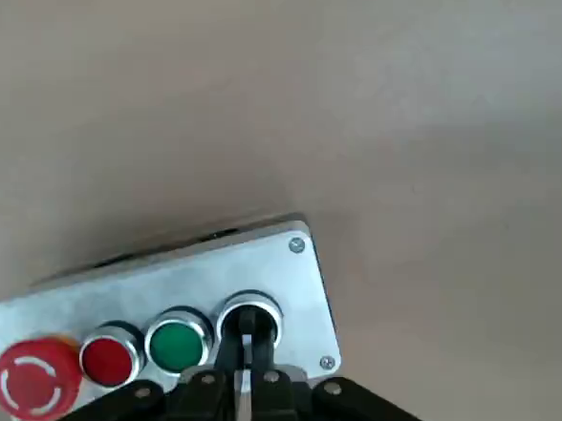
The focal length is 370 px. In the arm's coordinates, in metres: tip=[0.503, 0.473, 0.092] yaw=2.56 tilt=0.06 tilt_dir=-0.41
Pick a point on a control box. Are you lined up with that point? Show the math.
Control box: at (171, 299)
Spot straight below the gripper: (266, 284)
Gap right in the image: about -0.037 m
Gap up in the image: about 0.015 m (as if seen from straight overhead; perspective puts the point's pixel below the landing spot)
Image right, in the arm's axes = (cos(yaw), sin(yaw)) = (cos(2.56), sin(2.56)) = (-0.836, 0.549)
Image up, in the arm's axes = (-sin(yaw), cos(yaw)) = (-0.549, -0.836)
Move = gap right * image right + gap up * image up = -0.037 * (-0.836, 0.549) + 0.015 * (-0.549, -0.836) = (0.023, -0.033) m
Target = tip + move = (0.503, 0.473) + (0.023, -0.033) = (0.526, 0.440) m
Length of the move = sqrt(0.023^2 + (-0.033)^2) = 0.040 m
Lined up (within 0.02 m)? 0.040 >= 0.02, so no
